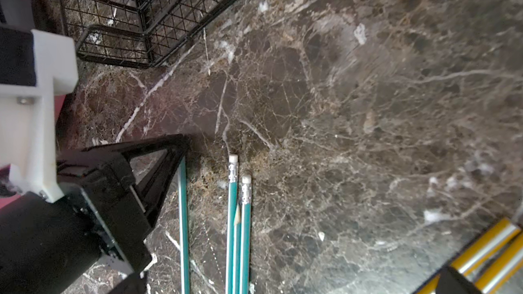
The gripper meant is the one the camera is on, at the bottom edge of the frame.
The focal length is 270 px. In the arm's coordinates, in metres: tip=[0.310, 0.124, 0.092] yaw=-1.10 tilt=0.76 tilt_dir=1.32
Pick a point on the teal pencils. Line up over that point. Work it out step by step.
Teal pencils: at (236, 269)
Where the gripper would land: (366, 228)
Error right in the picture ~ -0.101 m
Error up in the picture ~ -0.048 m
Picture right, in the arm's axes = (cos(yaw), sin(yaw)) = (cos(-1.10), sin(-1.10)) = (0.454, -0.891)
Picture up, in the arm's axes = (-sin(yaw), cos(yaw)) = (0.891, 0.454)
Move = error right * picture right + error up * picture up = -0.101 * (0.454, -0.891) + (-0.048) * (0.891, 0.454) = (-0.089, 0.068) m
Target = tip + move = (0.310, 0.124) + (-0.089, 0.068) = (0.221, 0.192) m
Distance to move = sqrt((-0.089)**2 + 0.068**2) = 0.112 m
Lined up to begin with (within 0.02 m)? 0.112 >= 0.02, so no
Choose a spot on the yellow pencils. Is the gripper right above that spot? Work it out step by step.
Yellow pencils: at (479, 256)
Where the gripper would land: (366, 228)
Error right in the picture ~ 0.054 m
Error up in the picture ~ -0.003 m
Picture right, in the arm's axes = (cos(yaw), sin(yaw)) = (cos(-1.10), sin(-1.10)) = (0.454, -0.891)
Picture up, in the arm's axes = (-sin(yaw), cos(yaw)) = (0.891, 0.454)
Move = error right * picture right + error up * picture up = 0.054 * (0.454, -0.891) + (-0.003) * (0.891, 0.454) = (0.022, -0.049) m
Target = tip + move = (0.310, 0.124) + (0.022, -0.049) = (0.332, 0.075) m
Distance to move = sqrt(0.022**2 + (-0.049)**2) = 0.054 m
Lined up (within 0.02 m)? 0.054 >= 0.02, so no
